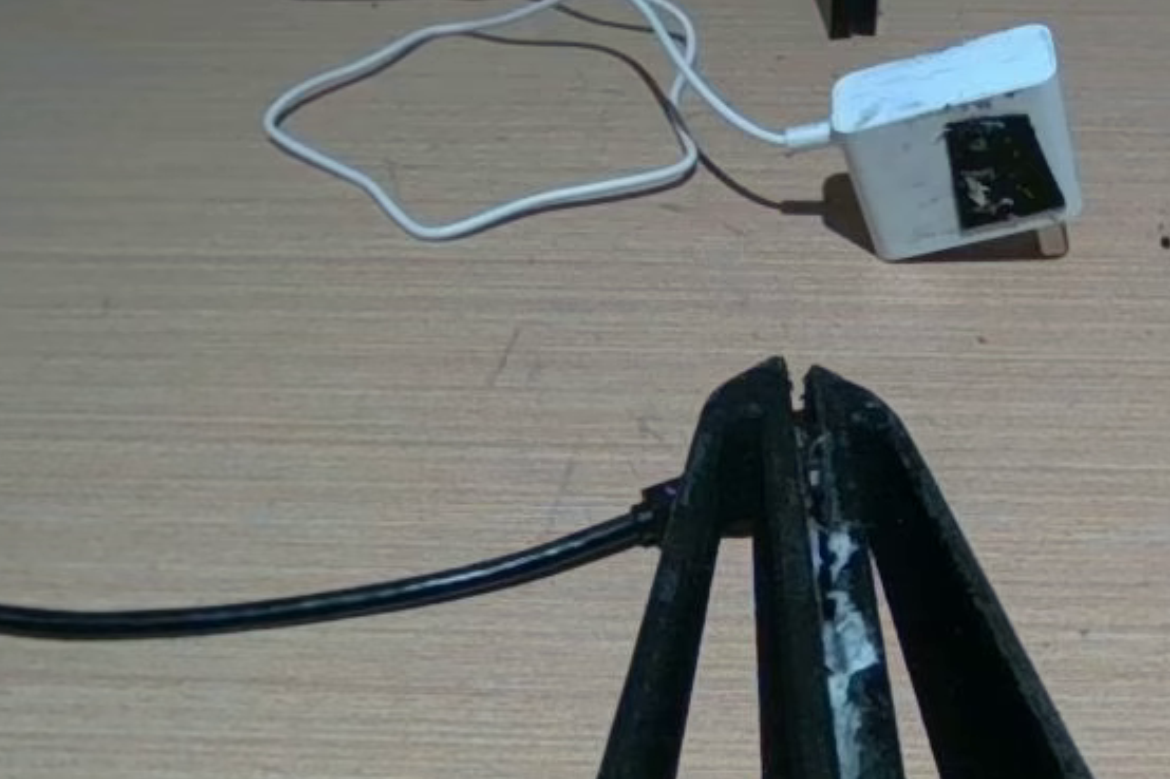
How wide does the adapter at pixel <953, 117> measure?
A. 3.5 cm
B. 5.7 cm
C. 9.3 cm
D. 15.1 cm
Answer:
B
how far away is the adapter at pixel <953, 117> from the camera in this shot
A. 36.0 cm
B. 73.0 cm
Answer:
A
